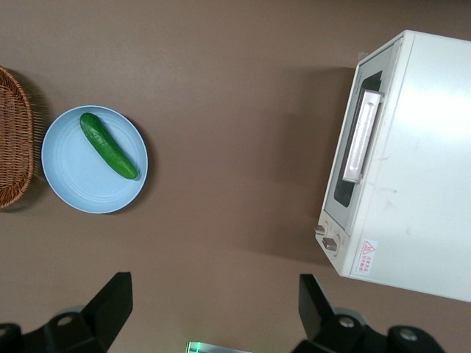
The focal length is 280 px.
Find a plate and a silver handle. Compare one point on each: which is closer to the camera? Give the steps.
Plate: pixel (79, 176), depth ≈ 61.3 cm
Silver handle: pixel (372, 97), depth ≈ 40.0 cm
Depths: 40.0 < 61.3
Closer to the camera: silver handle
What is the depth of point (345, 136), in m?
0.54
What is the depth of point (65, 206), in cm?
63.2
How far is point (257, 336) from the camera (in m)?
0.67
